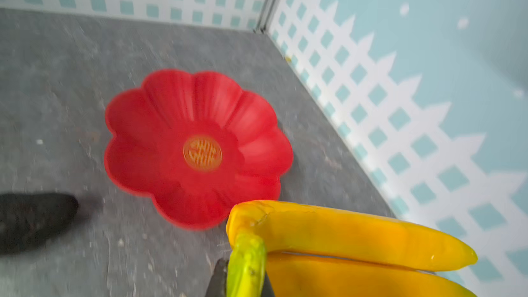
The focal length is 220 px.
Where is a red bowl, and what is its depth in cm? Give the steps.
Pixel: (199, 149)
Edge pixels: (112, 180), (273, 110)
Span in pixels = √((273 − 112)² + (180 − 110)²) = 176 px
Real span ≈ 25.1 cm
Distance from the camera = focal length × real span / span in pixels = 220 × 25.1 / 176 = 31.4 cm
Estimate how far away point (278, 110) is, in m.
0.451
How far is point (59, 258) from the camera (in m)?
0.218
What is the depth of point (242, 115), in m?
0.372
